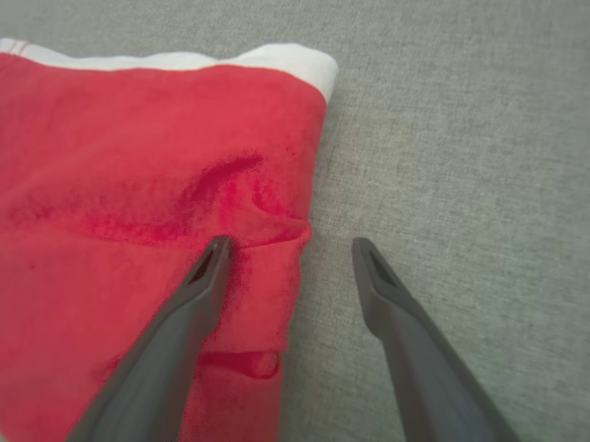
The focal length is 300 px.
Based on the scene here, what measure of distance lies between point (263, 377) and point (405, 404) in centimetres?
4.5

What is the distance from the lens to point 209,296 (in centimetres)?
8.0

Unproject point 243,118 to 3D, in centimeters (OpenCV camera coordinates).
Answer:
(-1.8, -3.5, 10.1)

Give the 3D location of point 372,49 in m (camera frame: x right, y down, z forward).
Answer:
(0.036, -0.080, 0.141)

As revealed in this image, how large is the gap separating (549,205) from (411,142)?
51 millimetres

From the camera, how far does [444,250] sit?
0.108 m

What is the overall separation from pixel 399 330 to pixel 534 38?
138mm

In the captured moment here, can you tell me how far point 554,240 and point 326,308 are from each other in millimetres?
79

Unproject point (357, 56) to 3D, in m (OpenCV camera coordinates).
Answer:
(0.029, -0.077, 0.142)

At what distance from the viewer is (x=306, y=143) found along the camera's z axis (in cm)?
10.4

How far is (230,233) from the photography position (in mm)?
102

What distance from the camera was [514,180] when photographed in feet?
0.359

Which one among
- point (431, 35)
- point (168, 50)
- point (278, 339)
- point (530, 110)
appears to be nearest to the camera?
point (278, 339)

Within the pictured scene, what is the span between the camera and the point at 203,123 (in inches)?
4.03

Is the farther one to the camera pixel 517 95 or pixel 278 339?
pixel 517 95

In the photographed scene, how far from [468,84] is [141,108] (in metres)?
0.130

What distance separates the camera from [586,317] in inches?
3.67

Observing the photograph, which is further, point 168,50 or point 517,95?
point 168,50

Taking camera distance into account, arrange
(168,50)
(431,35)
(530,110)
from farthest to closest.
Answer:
(168,50), (431,35), (530,110)

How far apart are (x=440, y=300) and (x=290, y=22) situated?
6.03 inches

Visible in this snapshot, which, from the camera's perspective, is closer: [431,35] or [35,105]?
[35,105]

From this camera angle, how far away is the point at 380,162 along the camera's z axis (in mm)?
122

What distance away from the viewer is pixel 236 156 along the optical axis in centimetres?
9.8
